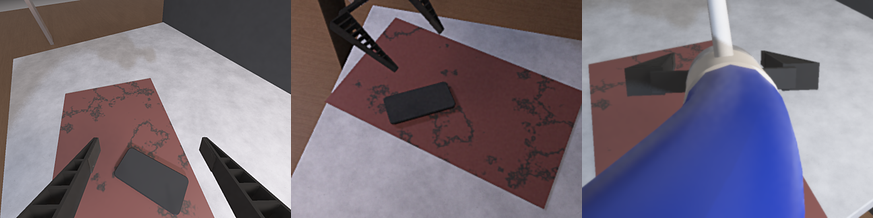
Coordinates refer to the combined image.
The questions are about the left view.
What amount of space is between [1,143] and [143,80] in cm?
124.0

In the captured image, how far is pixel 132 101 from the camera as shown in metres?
0.394

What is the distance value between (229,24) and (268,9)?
11.4 centimetres

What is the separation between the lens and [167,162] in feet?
0.936

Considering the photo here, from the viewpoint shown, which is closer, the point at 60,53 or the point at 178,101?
the point at 178,101

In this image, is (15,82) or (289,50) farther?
(15,82)

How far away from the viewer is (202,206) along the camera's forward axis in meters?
0.238

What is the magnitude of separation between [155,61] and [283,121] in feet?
1.451

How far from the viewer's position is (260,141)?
31.6 centimetres

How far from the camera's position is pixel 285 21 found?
35.5 centimetres

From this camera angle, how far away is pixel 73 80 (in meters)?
0.461

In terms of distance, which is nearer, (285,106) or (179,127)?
(179,127)

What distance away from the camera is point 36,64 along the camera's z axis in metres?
0.519

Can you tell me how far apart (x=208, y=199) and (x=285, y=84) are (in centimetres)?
44.4

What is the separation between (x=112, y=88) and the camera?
431 mm

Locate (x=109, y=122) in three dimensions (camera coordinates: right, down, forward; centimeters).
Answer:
(-9.7, 3.7, 35.0)

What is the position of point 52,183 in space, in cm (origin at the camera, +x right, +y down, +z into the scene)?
(-6.2, 5.0, 8.6)

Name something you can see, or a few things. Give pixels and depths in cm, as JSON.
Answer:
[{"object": "phone", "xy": [153, 180], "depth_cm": 25.7}]
